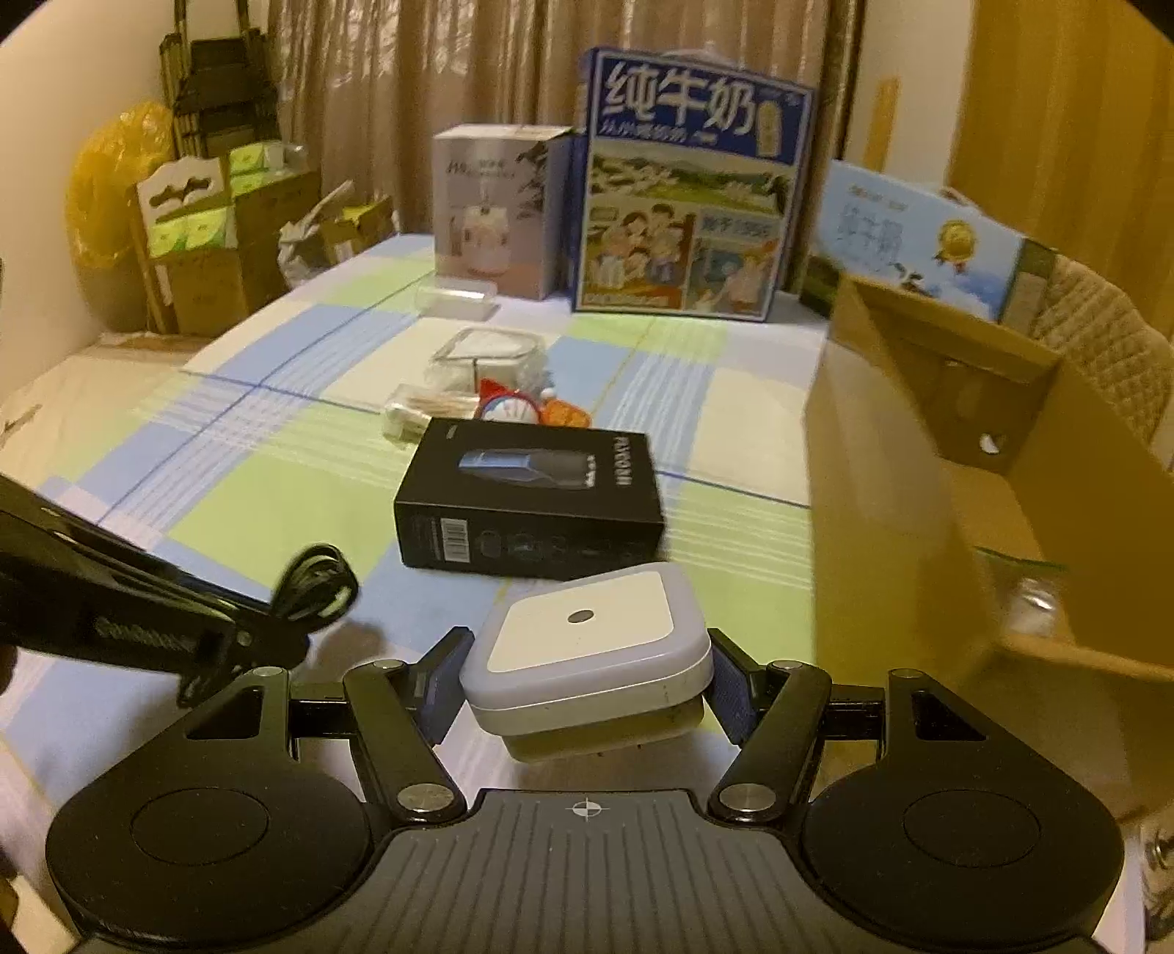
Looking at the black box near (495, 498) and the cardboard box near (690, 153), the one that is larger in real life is the cardboard box.
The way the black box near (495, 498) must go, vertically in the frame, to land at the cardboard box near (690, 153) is up.
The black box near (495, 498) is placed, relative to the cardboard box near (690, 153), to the left in this shot.
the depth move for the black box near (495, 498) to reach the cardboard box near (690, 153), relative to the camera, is farther
